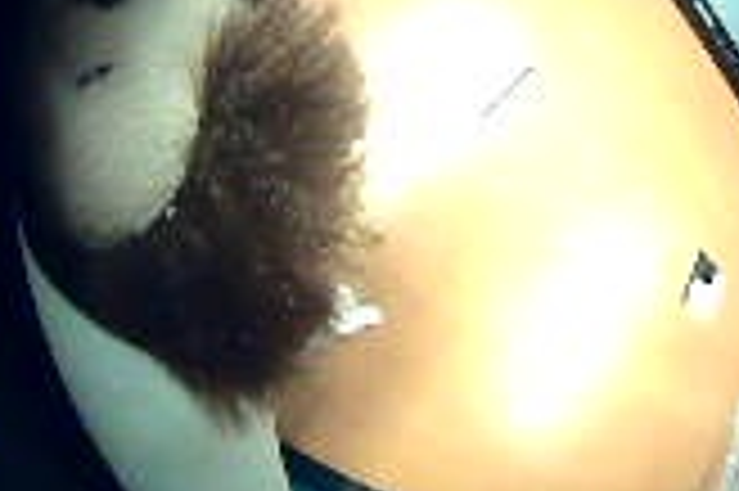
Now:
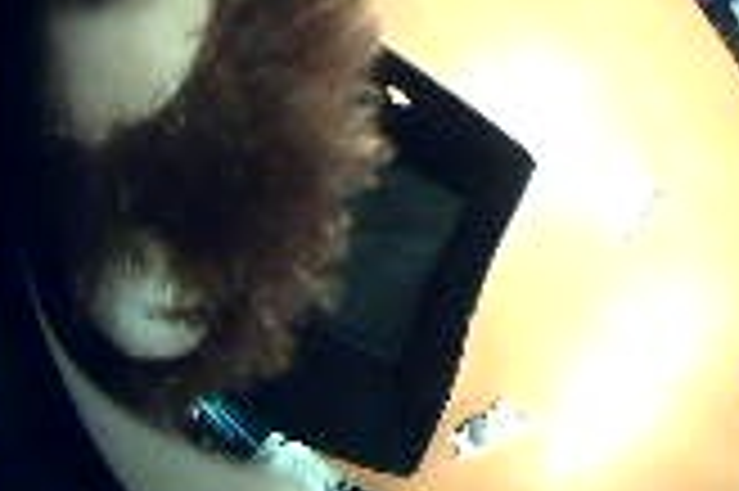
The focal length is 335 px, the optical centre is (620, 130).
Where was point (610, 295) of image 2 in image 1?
[474, 176]
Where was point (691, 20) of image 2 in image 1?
out of view
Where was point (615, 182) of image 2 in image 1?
[479, 57]
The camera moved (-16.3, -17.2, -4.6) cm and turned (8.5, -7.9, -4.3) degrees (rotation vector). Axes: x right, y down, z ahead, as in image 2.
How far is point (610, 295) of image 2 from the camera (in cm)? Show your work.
In image 1: (474, 176)
Lens distortion: too large to triangulate
Depth ≈ 60.6 cm
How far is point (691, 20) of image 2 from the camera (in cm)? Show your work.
In image 1: out of view, so can't triangulate
Depth ≈ 109.3 cm
